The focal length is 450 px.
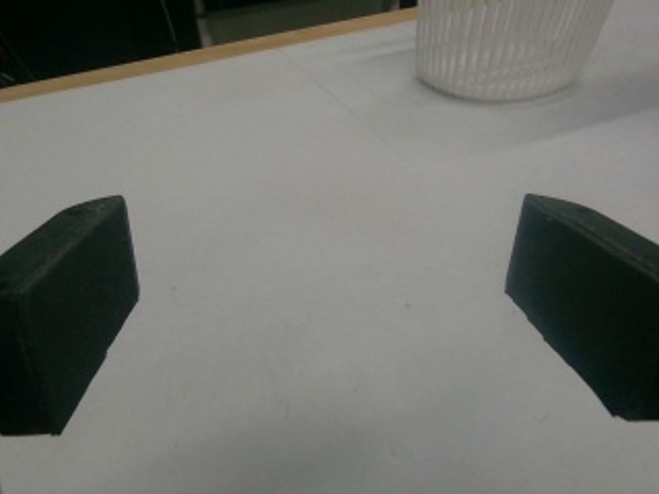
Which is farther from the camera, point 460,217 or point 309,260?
point 460,217

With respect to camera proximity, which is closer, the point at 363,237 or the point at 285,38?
the point at 363,237

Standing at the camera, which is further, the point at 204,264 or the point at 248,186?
the point at 248,186

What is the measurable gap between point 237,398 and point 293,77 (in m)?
0.288

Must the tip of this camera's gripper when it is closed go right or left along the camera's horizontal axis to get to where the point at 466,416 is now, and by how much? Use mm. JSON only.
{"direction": "right", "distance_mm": 48}

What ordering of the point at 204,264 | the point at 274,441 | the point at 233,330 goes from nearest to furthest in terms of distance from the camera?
the point at 274,441
the point at 233,330
the point at 204,264

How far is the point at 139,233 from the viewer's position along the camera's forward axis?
226 mm

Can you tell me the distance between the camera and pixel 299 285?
0.655ft

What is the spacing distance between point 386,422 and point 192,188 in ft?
0.559

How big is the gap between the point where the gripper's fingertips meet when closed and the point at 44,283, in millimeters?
61

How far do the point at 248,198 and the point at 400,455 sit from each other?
6.12 inches

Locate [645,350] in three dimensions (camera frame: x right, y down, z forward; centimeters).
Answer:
(4.8, 1.6, 7.1)

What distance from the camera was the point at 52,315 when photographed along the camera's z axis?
67 millimetres

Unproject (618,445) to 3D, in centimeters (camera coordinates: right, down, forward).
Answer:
(9.2, 6.4, 14.7)

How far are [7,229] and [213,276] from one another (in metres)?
0.127

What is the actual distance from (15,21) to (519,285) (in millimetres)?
1777

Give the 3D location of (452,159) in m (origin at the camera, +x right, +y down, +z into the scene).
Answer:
(0.073, -0.053, 0.273)

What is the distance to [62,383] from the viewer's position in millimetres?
69

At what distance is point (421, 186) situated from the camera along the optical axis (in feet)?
0.831

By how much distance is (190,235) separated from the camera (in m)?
0.225

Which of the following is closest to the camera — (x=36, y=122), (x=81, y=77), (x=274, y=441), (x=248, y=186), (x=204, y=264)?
(x=274, y=441)

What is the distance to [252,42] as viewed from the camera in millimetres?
491

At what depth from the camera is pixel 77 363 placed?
0.072m

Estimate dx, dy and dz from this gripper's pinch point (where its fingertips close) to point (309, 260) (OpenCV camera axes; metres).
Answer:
(-0.008, 0.011, 0.103)

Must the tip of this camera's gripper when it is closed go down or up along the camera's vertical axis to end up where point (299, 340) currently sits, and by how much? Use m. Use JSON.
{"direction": "down", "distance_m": 0.042}

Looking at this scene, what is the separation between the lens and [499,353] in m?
0.173

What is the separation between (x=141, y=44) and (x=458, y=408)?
164.1 cm
